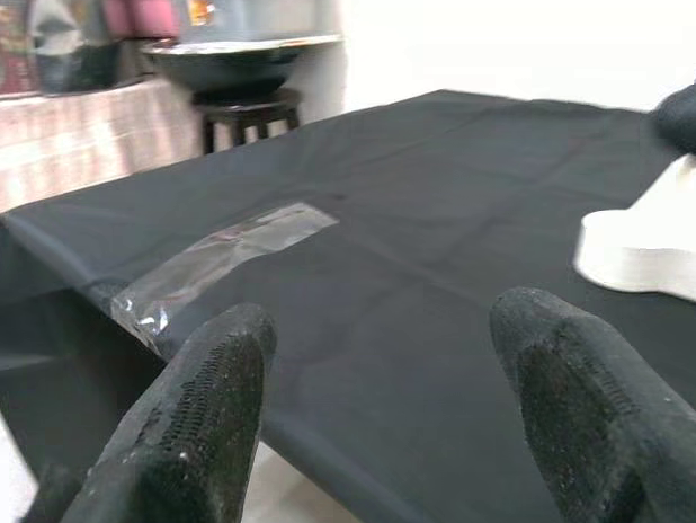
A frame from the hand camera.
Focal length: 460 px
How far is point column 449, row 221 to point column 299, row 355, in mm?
208 mm

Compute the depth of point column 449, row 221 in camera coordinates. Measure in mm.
407 mm

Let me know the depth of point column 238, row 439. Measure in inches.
2.9 in

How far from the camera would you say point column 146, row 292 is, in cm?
32.4 cm

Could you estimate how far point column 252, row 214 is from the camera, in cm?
42.8 cm

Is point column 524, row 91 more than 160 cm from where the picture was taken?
nope

